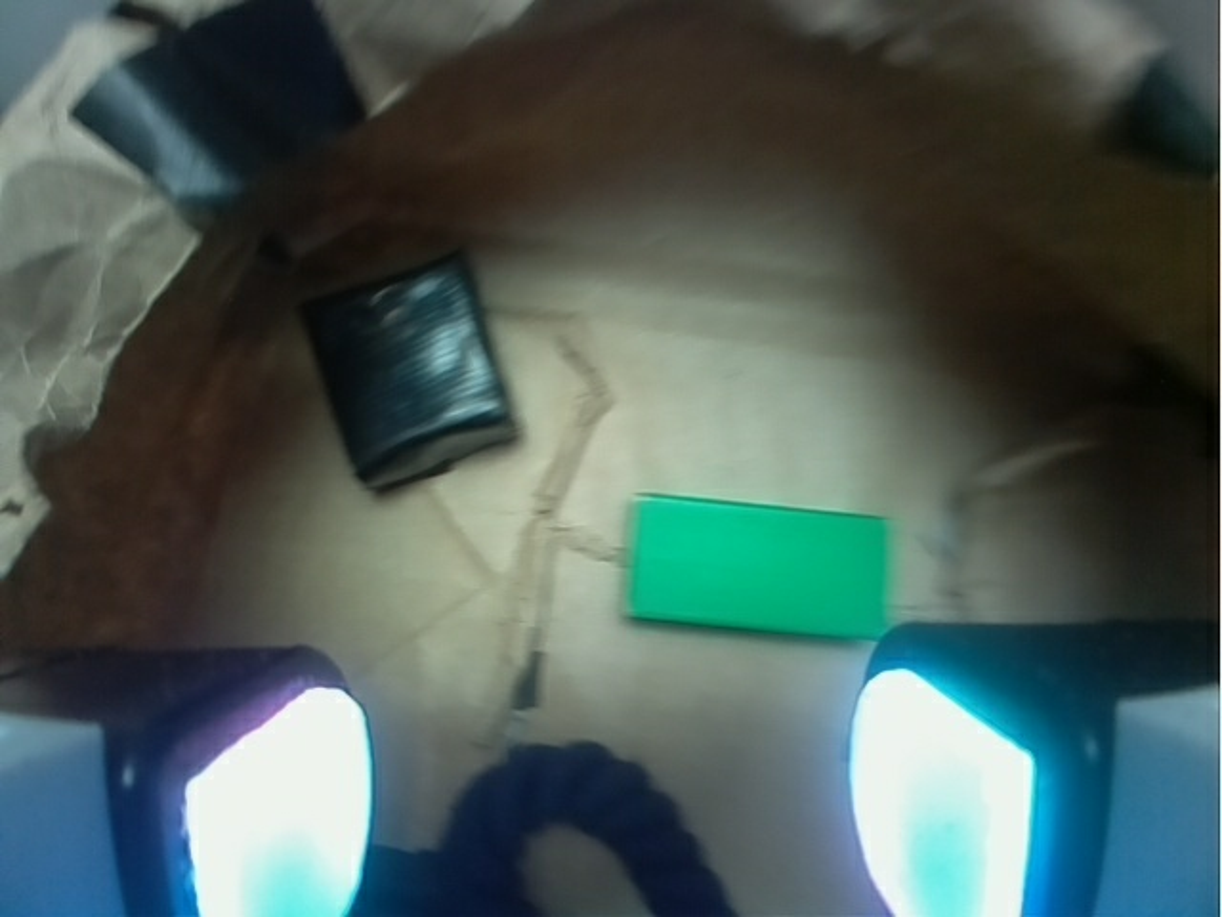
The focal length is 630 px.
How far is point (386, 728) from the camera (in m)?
0.16
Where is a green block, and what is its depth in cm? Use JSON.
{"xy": [715, 564], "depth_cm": 14.8}
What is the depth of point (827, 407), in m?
0.17
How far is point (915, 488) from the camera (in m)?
0.16
